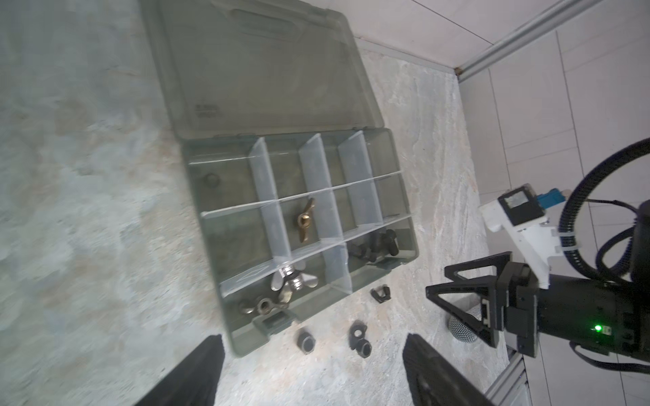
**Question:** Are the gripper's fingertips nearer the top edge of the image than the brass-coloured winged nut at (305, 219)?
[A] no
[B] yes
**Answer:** [A] no

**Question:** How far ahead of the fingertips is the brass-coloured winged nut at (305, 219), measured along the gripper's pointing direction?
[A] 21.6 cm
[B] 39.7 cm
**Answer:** [A] 21.6 cm

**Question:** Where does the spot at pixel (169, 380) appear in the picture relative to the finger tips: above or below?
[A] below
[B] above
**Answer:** [A] below

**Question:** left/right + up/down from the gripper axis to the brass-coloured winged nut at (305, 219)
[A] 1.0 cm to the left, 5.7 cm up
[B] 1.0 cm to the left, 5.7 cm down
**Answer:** [B] 1.0 cm to the left, 5.7 cm down

